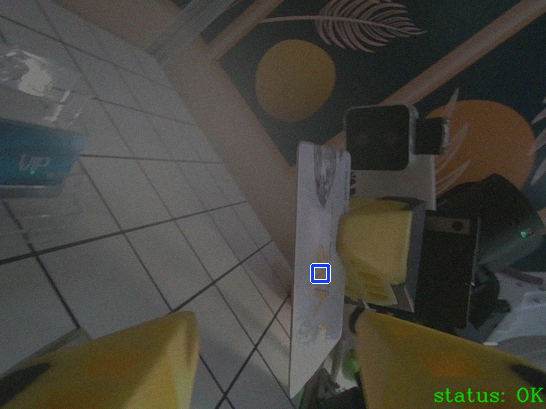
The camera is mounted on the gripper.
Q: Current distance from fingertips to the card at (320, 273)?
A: 41 mm
